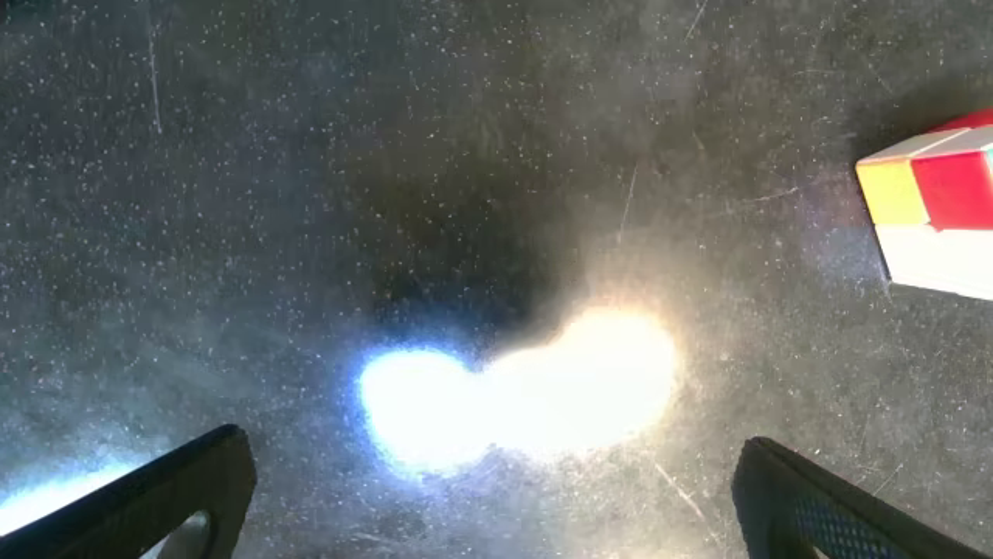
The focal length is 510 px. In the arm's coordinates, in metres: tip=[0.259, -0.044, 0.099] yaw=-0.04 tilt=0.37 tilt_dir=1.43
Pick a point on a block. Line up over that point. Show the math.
Block: pixel (936, 197)
Spot straight below the gripper: (488, 332)
Gap right in the picture ≈ 0.142 m
Gap up in the picture ≈ 0.052 m
Picture right, in the arm's axes = (cos(yaw), sin(yaw)) = (cos(-0.04), sin(-0.04)) = (0.999, -0.040)
Picture up, in the arm's axes = (-sin(yaw), cos(yaw)) = (0.040, 0.999)
Move = gap right × picture right + gap up × picture up = 0.142 × (0.999, -0.040) + 0.052 × (0.040, 0.999) = (0.144, 0.046) m
Target = tip + move = (0.259, -0.044) + (0.144, 0.046) = (0.403, 0.002) m
Length of the move = √(0.144² + 0.046²) = 0.151 m
Already lined up (within 0.02 m)? 0.151 ≥ 0.02, so no
